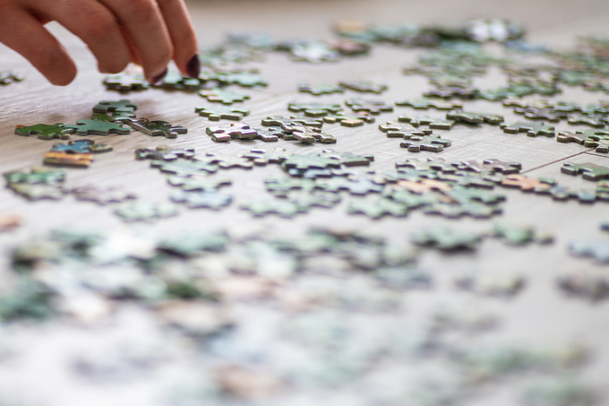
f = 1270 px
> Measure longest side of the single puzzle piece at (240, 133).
From one end to the other, the single puzzle piece at (240, 133) is roughly 2.5 centimetres.
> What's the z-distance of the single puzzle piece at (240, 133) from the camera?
The estimated depth of the single puzzle piece at (240, 133) from the camera is 43.2 centimetres.
